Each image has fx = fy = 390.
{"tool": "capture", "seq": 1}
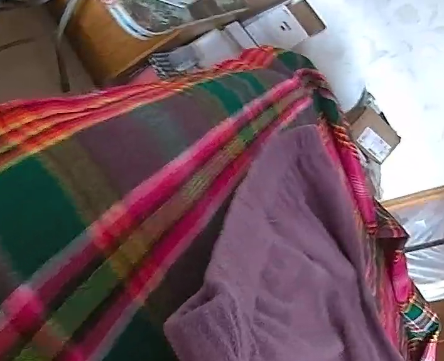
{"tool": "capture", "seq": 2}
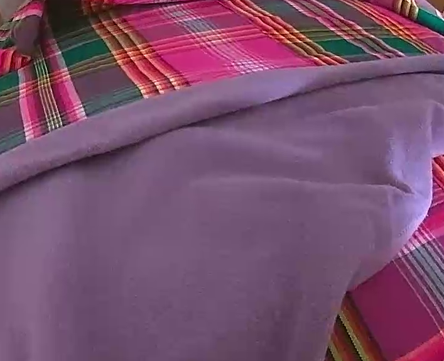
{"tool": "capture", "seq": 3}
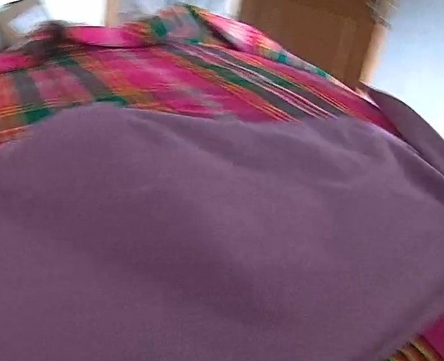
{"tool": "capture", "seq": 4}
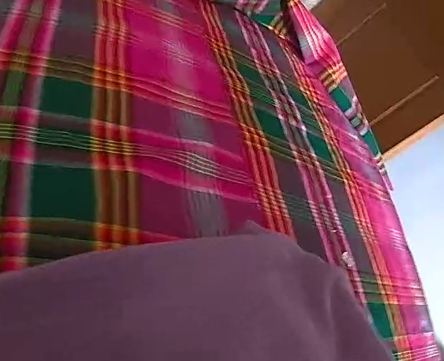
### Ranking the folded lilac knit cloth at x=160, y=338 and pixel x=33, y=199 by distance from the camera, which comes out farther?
Pixel x=33, y=199

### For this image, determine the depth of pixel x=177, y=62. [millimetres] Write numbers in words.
Three hundred thirty-seven millimetres

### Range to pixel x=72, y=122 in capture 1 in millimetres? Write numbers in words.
One hundred sixty-four millimetres

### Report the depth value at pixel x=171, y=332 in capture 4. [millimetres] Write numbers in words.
One hundred thirty-eight millimetres

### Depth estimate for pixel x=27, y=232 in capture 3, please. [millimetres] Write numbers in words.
One hundred sixty-one millimetres

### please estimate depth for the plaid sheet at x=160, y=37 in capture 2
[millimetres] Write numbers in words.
Three hundred six millimetres

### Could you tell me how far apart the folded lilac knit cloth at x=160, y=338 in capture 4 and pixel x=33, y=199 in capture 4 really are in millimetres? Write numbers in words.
One hundred two millimetres

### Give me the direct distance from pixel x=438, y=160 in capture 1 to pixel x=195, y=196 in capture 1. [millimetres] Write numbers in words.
One thousand five hundred sixty-two millimetres

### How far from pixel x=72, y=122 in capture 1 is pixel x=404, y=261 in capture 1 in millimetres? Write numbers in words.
Six hundred sixty-two millimetres

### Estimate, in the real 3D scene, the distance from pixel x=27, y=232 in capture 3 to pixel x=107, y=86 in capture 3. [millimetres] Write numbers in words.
Three hundred three millimetres

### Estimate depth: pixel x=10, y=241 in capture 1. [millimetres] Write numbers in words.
One hundred eleven millimetres

